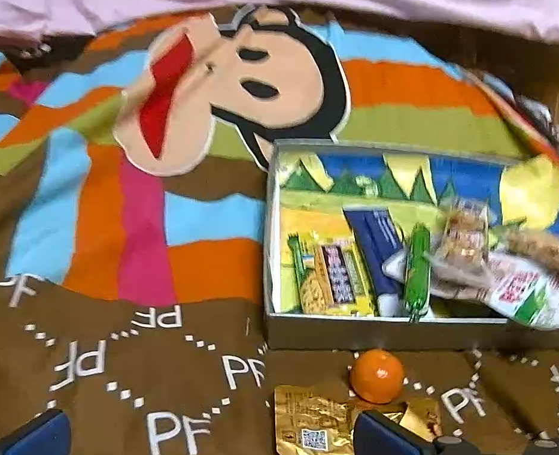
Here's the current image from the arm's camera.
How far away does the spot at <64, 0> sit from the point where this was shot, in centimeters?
Somewhere near 66.6 cm.
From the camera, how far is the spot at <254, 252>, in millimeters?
It's about 361 mm away.
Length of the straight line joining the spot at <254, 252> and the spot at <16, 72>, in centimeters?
It comes to 58.1 cm.
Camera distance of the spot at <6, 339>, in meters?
About 0.203 m.
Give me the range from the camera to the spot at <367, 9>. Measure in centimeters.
Around 65.2 cm.
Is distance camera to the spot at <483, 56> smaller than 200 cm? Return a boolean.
true
